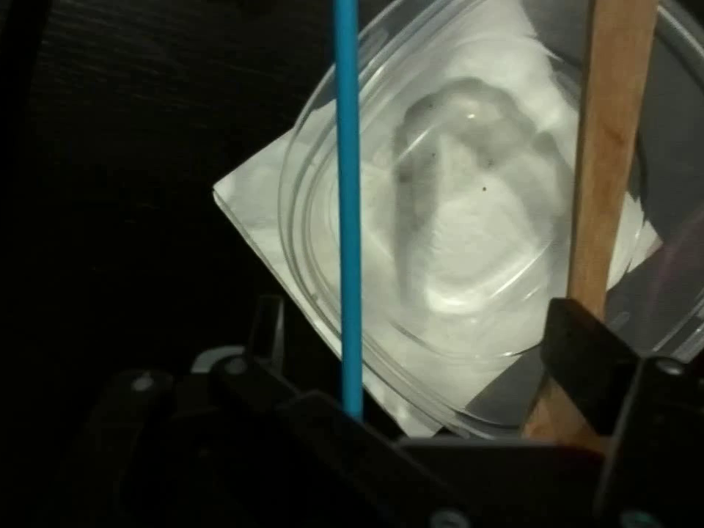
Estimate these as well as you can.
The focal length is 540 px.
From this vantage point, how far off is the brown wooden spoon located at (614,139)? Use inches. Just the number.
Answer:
7.0
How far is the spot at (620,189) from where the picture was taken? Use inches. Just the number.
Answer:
7.2
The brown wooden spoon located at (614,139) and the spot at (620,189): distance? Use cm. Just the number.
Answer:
1.6
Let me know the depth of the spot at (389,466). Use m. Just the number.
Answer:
0.081
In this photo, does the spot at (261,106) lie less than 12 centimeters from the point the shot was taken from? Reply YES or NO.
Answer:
NO
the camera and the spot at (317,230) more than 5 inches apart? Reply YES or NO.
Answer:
YES
